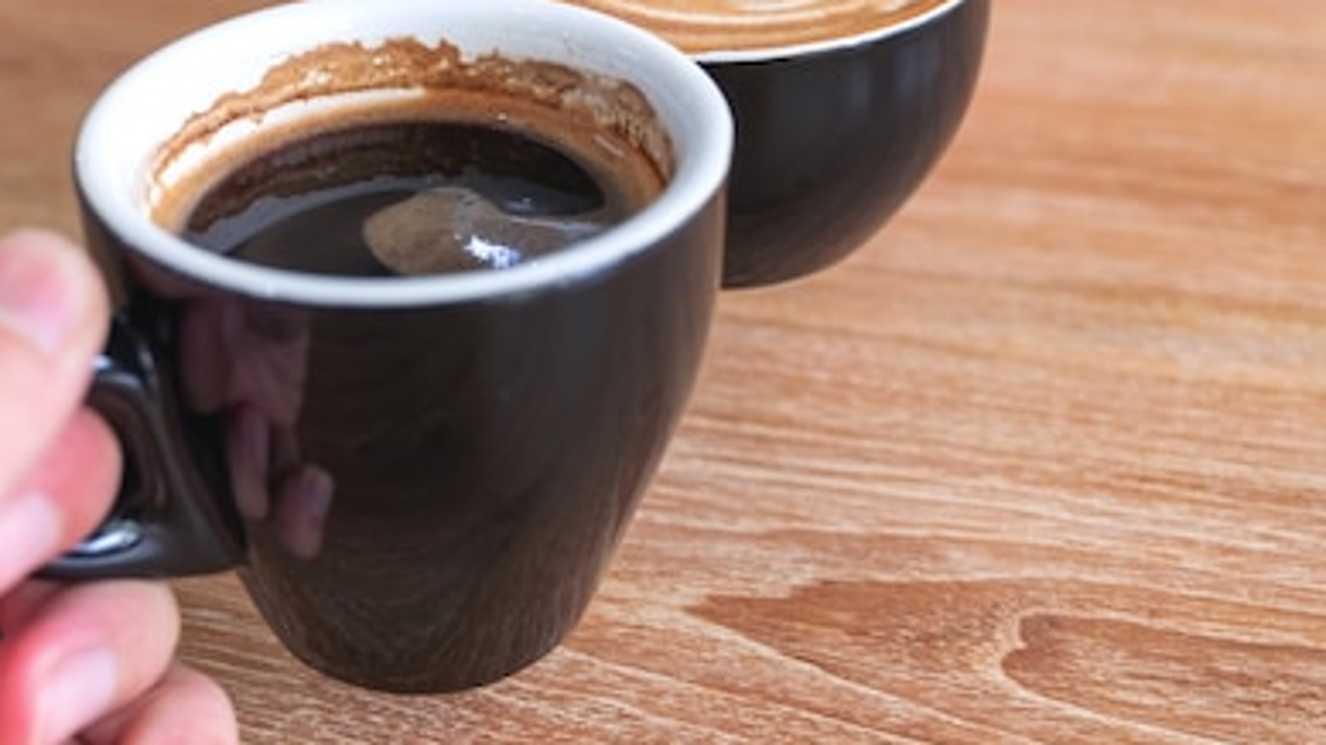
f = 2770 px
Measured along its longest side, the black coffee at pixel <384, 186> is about 6.3 centimetres.
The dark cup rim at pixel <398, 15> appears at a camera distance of 39.5 centimetres.
